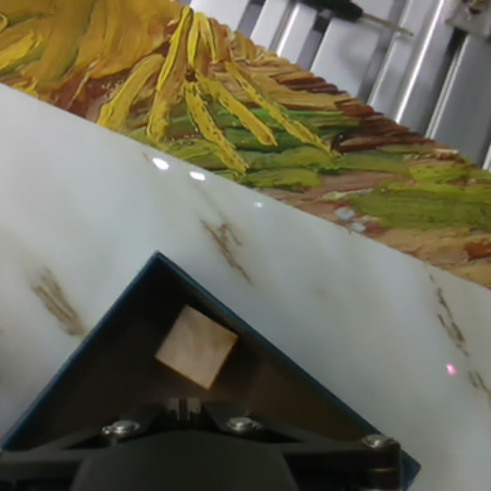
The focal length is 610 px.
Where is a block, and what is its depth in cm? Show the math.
Pixel: (199, 341)
Edges: (181, 373), (213, 320)
Size in pixels = sqrt((213 - 181)**2 + (373 - 320)**2) = 62 px
True size ~ 3.0 cm
Distance = focal length * true size / size in pixels = 610 * 3.0 / 62 = 29.5 cm
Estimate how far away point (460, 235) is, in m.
0.36
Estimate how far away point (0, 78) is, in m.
0.34
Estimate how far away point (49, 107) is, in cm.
34.2
